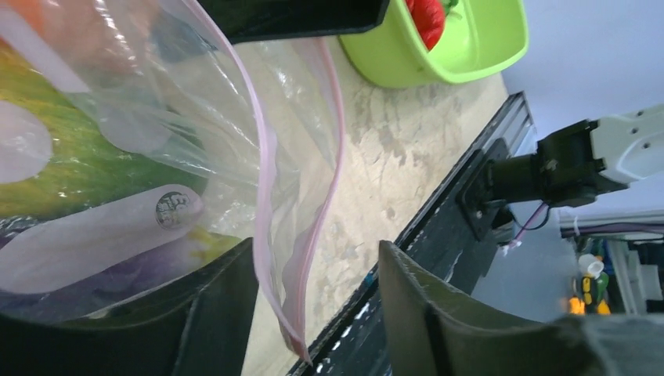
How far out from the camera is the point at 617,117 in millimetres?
363

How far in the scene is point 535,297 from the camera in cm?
55.0

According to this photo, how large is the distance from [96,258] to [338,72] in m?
0.240

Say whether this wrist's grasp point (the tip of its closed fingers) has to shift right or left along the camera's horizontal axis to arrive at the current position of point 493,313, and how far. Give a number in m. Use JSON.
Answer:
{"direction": "right", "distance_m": 0.041}

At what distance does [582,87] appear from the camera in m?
0.604

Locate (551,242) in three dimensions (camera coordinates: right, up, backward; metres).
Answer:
(0.419, -0.103, -0.652)

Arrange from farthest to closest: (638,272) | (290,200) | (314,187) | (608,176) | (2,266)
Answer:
(638,272) > (608,176) > (314,187) > (290,200) > (2,266)

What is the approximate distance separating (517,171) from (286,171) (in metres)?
0.327

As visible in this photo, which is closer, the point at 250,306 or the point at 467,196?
the point at 250,306

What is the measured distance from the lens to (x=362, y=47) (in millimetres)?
286

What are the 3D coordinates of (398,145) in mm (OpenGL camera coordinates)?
(65, 46, -353)

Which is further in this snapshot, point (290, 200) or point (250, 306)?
point (290, 200)

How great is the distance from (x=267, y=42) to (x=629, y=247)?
1.447m

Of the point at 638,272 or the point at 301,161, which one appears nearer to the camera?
the point at 301,161

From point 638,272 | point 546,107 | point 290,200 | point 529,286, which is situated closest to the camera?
point 290,200

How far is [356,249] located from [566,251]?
25.58 inches

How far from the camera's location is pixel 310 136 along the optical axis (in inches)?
10.48

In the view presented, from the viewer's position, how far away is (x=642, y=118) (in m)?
0.349

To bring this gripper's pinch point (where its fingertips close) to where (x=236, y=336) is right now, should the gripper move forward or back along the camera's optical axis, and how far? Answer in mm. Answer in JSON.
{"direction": "back", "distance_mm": 41}

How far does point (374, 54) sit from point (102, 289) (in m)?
0.250

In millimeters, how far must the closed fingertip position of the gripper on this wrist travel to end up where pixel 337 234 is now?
127

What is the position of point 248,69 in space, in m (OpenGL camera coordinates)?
(-0.062, 0.085, -0.240)

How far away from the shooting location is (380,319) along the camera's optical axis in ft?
0.948

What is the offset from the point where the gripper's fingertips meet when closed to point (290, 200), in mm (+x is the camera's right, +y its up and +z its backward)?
(-25, 16, -92)

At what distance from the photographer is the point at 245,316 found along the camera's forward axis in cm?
11.8

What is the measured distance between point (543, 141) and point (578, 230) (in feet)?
1.318

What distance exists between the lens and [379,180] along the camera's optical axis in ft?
1.057
